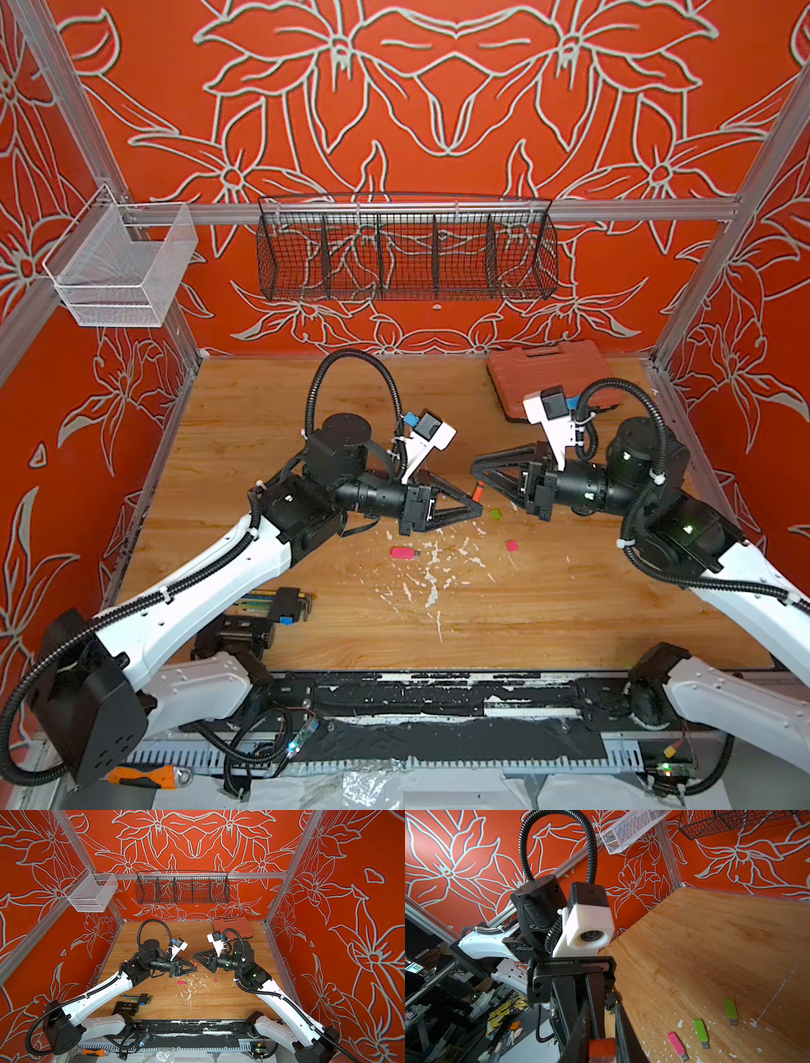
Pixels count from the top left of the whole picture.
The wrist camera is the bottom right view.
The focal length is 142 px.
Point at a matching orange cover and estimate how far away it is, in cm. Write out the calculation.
Location: (602, 1050)
Edge pixels: (588, 1050), (615, 1050)
Size in the image = 615 - 588 = 27 px
True size: about 1.2 cm
Depth = focal length * true size / size in the image = 142 * 1.2 / 27 = 6.3 cm
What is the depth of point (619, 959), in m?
0.652
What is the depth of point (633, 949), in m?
0.648
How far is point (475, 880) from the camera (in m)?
0.557
